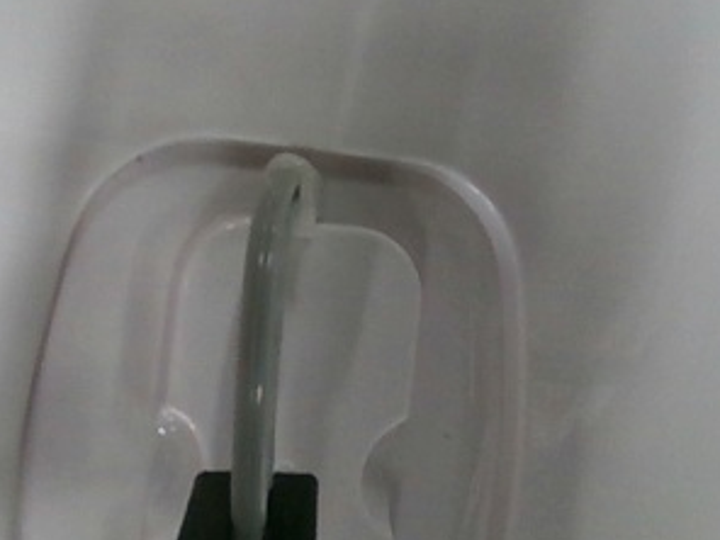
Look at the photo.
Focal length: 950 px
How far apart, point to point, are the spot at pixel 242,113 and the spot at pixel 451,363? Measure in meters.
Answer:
0.071 metres
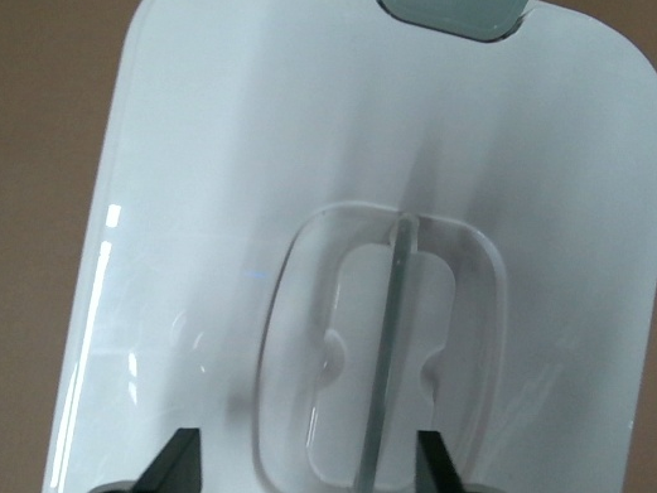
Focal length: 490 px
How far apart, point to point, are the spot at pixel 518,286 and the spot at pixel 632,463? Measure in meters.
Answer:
0.260 metres
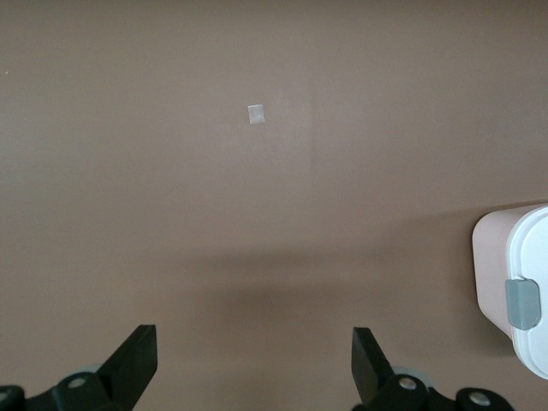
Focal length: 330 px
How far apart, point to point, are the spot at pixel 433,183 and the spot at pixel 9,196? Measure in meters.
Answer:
0.711 metres
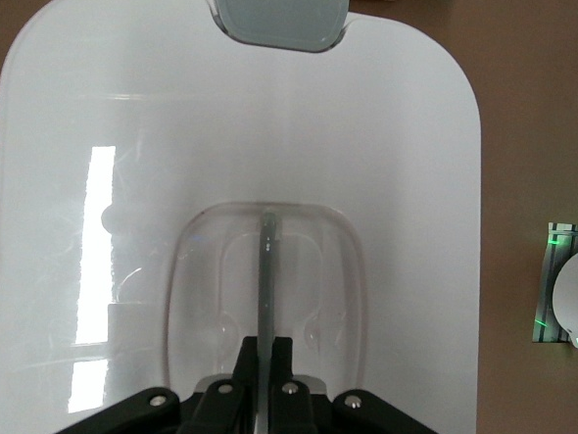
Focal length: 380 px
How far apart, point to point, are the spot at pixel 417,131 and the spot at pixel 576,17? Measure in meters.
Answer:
0.564 metres
